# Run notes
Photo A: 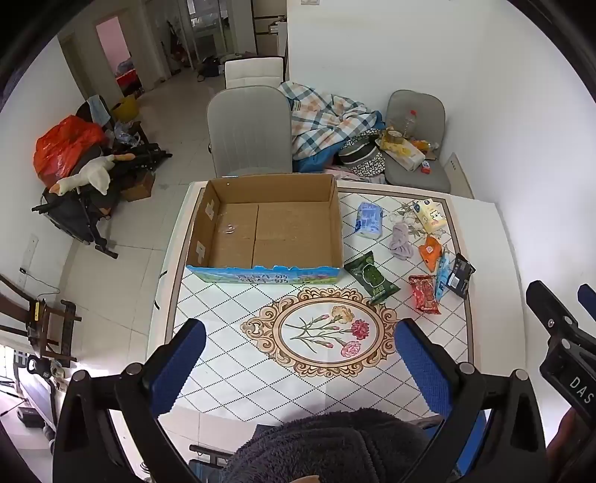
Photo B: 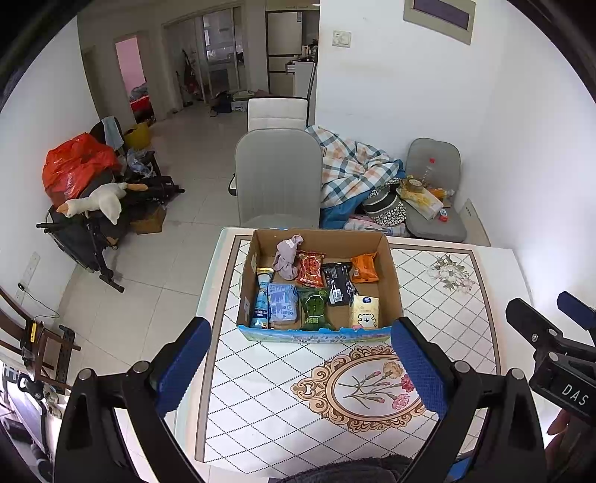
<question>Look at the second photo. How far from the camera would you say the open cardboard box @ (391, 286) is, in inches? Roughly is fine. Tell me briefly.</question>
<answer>Maybe 19 inches.</answer>
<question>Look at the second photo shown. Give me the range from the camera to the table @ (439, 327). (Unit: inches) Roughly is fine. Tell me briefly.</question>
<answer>20 inches from the camera.</answer>
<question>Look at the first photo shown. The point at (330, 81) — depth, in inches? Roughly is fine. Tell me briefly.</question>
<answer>Estimated at 38 inches.</answer>
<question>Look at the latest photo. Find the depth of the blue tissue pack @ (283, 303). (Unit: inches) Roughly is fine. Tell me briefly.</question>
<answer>Around 20 inches.</answer>
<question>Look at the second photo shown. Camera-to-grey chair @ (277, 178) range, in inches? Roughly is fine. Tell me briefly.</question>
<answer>Depth: 38 inches.</answer>
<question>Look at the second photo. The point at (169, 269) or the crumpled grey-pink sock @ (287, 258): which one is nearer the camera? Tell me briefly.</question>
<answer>That's the crumpled grey-pink sock @ (287, 258).</answer>
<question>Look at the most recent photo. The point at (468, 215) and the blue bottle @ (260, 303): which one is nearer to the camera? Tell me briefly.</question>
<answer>The blue bottle @ (260, 303).</answer>
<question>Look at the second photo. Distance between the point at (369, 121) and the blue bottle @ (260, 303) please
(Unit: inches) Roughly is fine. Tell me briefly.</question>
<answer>About 44 inches apart.</answer>
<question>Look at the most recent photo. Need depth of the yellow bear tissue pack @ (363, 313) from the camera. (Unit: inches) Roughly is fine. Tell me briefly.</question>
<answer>Around 19 inches.</answer>
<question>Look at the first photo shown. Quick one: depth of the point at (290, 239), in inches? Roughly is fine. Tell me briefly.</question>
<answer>Estimated at 23 inches.</answer>
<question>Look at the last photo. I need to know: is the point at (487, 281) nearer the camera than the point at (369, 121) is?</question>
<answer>Yes</answer>
